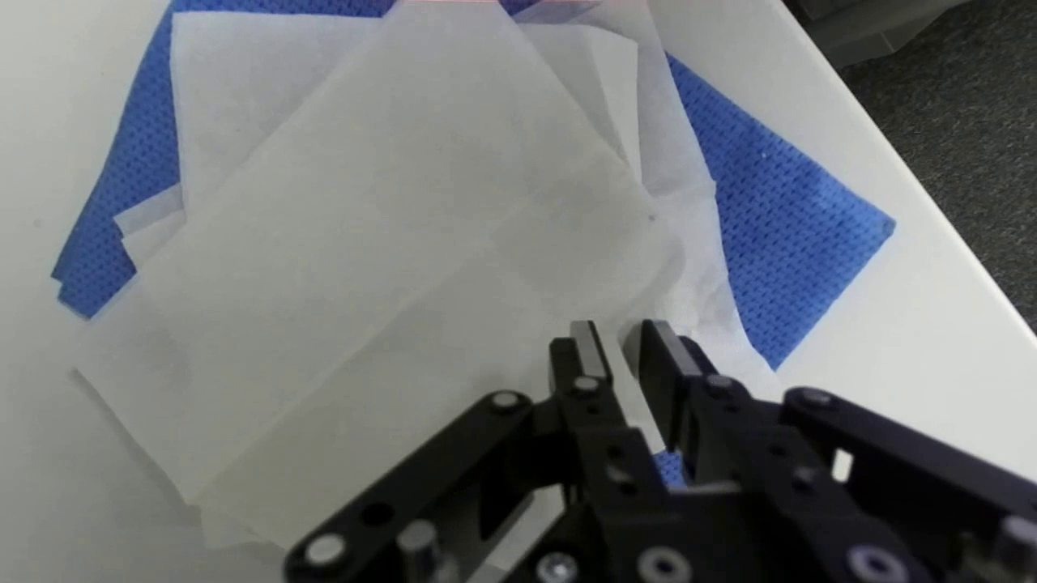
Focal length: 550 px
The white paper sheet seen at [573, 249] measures 4.4 in across.
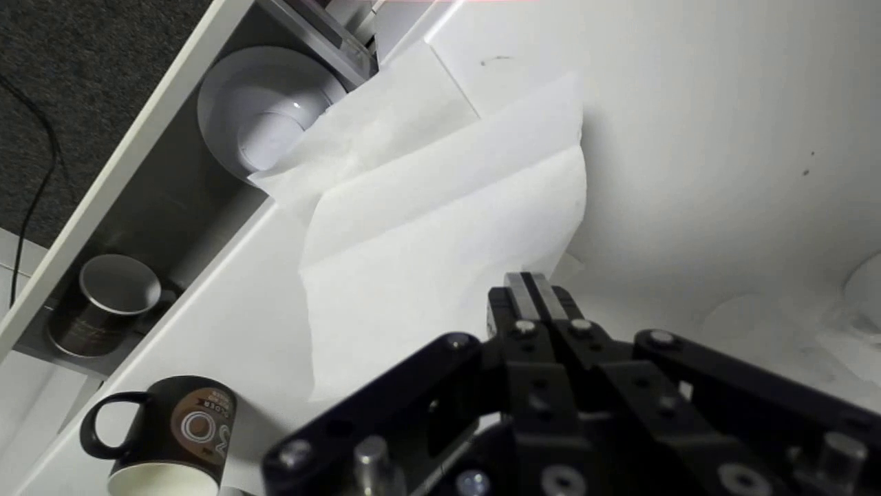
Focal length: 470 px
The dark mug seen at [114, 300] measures 3.2 in across.
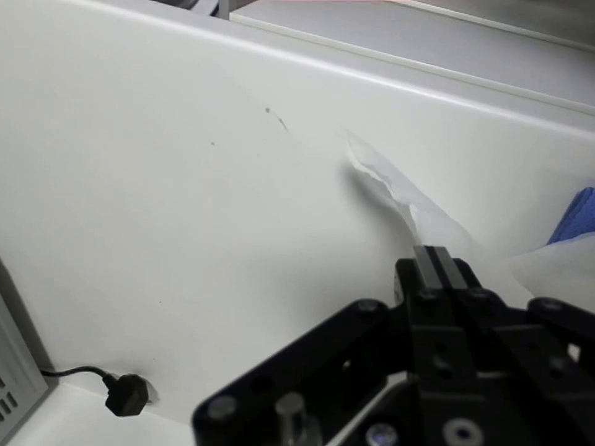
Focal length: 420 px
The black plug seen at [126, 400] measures 1.9 in across.
